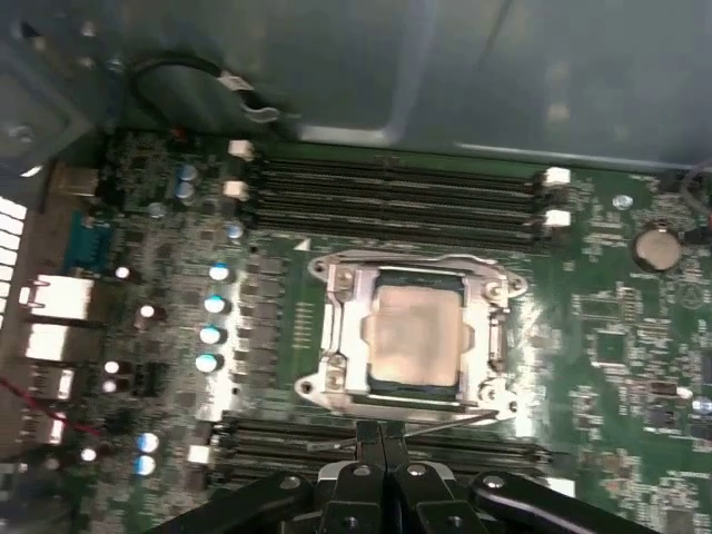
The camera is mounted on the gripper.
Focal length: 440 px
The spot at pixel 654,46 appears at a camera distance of 139 mm.
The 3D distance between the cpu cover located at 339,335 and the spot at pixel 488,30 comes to 131 mm.
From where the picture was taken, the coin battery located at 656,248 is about 207 mm away.
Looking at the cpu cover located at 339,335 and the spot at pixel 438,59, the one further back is the cpu cover located at 339,335.
